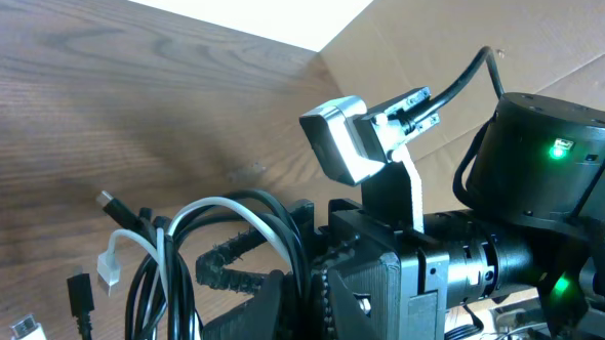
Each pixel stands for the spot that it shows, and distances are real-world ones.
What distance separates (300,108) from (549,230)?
0.58 m

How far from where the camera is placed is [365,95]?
2.960 feet

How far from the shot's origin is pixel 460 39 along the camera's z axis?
2.471 feet

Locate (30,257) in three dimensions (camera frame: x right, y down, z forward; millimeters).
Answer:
(-218, 70, 266)

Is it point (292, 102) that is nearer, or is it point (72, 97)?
point (72, 97)

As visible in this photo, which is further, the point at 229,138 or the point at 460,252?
the point at 229,138

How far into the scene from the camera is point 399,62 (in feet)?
2.75

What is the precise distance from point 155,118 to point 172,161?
0.206ft

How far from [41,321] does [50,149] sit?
0.15 metres

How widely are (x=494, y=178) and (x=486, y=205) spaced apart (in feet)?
0.05

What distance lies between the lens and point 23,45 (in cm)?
34.6

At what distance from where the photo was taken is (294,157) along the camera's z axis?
2.004ft

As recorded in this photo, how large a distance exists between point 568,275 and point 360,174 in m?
0.13

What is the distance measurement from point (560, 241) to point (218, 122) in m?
0.44

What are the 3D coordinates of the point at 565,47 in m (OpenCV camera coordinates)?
(0.528, -0.246, 0.657)

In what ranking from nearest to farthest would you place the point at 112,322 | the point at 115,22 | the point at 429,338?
the point at 429,338, the point at 112,322, the point at 115,22

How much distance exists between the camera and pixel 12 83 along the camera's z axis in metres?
0.32

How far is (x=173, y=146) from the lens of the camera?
16.65 inches

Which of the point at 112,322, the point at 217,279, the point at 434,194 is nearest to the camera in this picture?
the point at 217,279

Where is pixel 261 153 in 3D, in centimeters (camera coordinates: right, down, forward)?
(-6.6, -2.8, 54.6)

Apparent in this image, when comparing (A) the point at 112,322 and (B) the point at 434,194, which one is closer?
(A) the point at 112,322

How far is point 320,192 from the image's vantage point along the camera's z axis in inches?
24.14

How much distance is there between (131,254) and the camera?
32.2 cm
